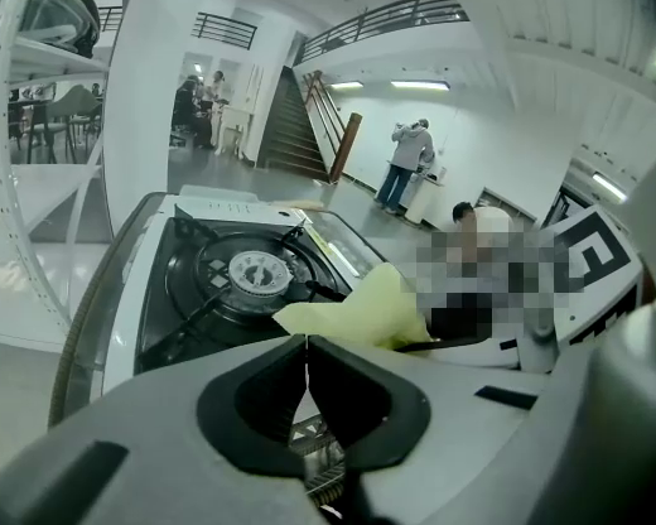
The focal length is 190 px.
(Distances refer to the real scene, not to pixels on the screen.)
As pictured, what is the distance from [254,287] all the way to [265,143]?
2824 mm

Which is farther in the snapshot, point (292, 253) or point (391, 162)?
point (391, 162)

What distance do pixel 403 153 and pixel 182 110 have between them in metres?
3.67

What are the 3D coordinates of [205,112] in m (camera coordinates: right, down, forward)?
(-2.040, -2.517, 2.222)

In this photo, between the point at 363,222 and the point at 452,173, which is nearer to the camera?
the point at 363,222

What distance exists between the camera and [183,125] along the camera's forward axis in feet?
7.04

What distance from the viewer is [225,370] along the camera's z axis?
62mm

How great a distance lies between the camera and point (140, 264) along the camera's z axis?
13.4 cm

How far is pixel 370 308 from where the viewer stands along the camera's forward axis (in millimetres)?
152

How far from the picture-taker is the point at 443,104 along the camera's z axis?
2433 millimetres

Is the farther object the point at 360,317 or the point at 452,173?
the point at 452,173

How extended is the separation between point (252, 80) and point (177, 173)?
2.09 meters

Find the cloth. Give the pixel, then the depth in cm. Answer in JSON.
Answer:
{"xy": [353, 308], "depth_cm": 15.1}

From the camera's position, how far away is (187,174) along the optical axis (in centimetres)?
171.7

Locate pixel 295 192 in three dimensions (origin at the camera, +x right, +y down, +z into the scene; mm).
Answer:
(-399, -887, 2271)

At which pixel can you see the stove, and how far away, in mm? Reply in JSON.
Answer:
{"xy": [235, 275], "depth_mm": 180}

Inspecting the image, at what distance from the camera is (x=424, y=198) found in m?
2.76

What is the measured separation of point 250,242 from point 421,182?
322.3 cm

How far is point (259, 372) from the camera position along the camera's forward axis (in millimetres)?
66

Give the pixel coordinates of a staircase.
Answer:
[305,130]
